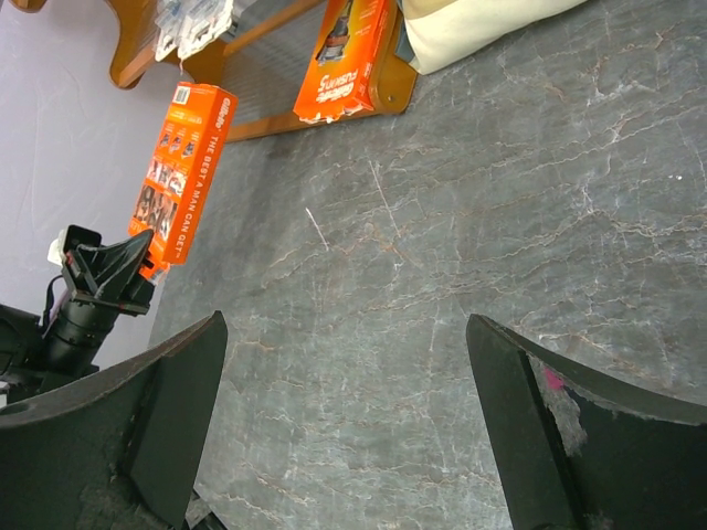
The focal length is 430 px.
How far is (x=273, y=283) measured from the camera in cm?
46.9

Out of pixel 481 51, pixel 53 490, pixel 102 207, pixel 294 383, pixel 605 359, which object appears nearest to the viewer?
pixel 53 490

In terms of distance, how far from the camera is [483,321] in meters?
0.136

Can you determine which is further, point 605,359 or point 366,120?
point 366,120

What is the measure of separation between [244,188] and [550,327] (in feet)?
1.439

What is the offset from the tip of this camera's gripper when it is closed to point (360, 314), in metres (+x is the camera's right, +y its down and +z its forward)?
(0.010, 0.020, 0.214)

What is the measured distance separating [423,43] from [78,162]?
1.920ft

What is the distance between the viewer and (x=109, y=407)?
0.078 m

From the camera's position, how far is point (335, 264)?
1.320 ft

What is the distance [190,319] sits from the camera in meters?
0.600

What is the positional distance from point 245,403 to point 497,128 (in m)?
0.356

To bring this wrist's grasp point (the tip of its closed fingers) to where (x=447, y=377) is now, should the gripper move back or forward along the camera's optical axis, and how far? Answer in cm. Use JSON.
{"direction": "forward", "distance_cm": 14.1}

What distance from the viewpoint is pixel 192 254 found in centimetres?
64.8

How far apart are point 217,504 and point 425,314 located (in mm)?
317

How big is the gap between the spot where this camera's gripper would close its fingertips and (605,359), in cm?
15.8

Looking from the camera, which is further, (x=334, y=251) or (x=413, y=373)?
(x=334, y=251)

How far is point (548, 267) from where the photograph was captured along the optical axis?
259 millimetres

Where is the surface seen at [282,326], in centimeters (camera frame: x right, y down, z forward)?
(-7.0, 6.1, 43.9)

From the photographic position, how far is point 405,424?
0.998ft

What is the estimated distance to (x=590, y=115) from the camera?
10.32 inches

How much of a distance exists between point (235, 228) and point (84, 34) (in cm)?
40.2

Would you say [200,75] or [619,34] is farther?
[200,75]

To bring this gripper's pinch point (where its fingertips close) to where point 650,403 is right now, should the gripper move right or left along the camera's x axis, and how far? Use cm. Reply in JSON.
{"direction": "right", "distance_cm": 5.4}

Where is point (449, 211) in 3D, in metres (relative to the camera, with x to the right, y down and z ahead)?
(0.073, -0.041, 0.322)

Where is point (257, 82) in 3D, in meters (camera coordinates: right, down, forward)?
(-0.135, -0.265, 0.620)

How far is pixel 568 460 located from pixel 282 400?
1.171 feet

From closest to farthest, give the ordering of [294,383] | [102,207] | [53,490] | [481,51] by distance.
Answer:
[53,490]
[481,51]
[294,383]
[102,207]
